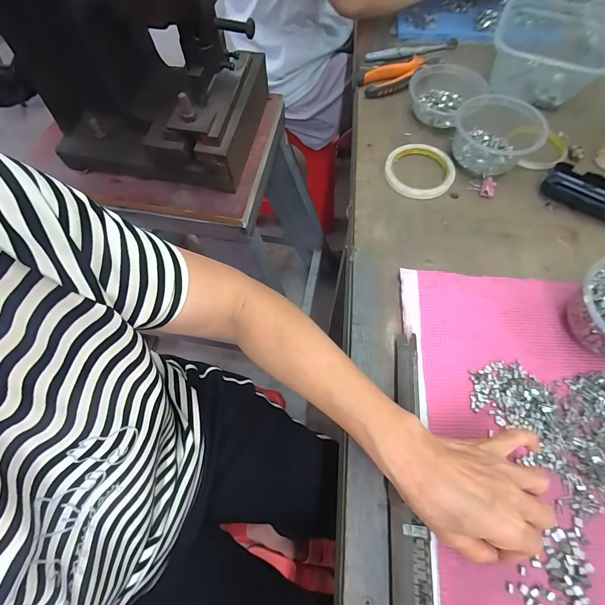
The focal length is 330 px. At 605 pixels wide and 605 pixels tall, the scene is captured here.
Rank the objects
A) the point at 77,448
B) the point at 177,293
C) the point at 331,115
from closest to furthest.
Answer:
1. the point at 77,448
2. the point at 177,293
3. the point at 331,115

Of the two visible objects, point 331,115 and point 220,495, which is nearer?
point 220,495

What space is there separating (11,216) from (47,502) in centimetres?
18.1

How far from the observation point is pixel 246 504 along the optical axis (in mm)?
521

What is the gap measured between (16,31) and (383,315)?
592 millimetres

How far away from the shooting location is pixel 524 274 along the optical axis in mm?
424

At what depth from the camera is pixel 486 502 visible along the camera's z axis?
248 mm

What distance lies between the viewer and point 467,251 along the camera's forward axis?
1.433 feet

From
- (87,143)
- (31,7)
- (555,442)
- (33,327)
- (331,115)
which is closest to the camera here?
(33,327)

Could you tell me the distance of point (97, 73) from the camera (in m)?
0.440

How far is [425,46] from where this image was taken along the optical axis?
1.978ft

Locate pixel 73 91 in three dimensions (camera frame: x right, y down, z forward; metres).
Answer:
(-0.334, -0.307, 0.469)

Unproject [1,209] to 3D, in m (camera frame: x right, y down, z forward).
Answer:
(-0.152, -0.047, 0.163)

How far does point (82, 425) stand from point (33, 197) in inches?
5.54

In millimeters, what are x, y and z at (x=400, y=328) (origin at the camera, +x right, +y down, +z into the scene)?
(114, 30, 394)

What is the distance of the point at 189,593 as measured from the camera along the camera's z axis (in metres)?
0.442

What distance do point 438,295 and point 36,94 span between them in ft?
2.046

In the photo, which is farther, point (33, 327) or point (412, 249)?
point (412, 249)

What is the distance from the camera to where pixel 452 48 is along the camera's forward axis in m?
0.606

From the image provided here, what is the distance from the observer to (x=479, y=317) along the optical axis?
388 mm

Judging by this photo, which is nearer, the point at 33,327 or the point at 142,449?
the point at 33,327

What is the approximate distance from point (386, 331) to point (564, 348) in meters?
0.191

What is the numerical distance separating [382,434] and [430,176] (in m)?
0.372
